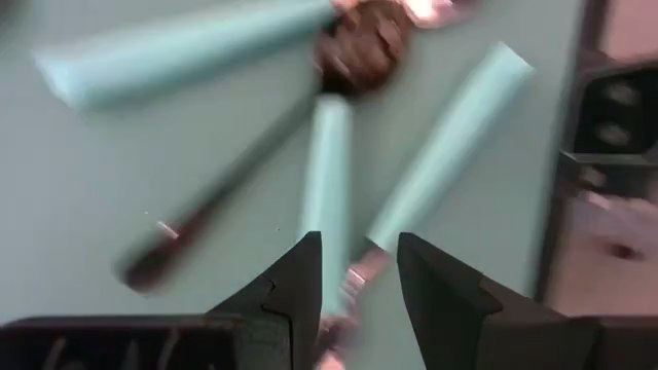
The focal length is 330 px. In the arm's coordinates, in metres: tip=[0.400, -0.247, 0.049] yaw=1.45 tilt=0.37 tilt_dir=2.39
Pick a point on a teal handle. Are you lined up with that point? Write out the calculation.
Teal handle: pixel (325, 212)
Where the gripper would land: (334, 226)
Gap right in the picture ~ -0.004 m
Gap up in the picture ~ 0.007 m
Picture right, in the arm's axes = (cos(yaw), sin(yaw)) = (cos(1.45), sin(1.45)) = (0.121, 0.993)
Picture up, in the arm's axes = (-sin(yaw), cos(yaw)) = (-0.993, 0.121)
Move = gap right * picture right + gap up * picture up = -0.004 * (0.121, 0.993) + 0.007 * (-0.993, 0.121) = (-0.007, -0.003) m
Goal = tip + move = (0.400, -0.247) + (-0.007, -0.003) = (0.393, -0.250) m
Length of the move = sqrt((-0.007)**2 + (-0.003)**2) = 0.008 m
Lined up (within 0.02 m)? 0.008 < 0.02, so yes
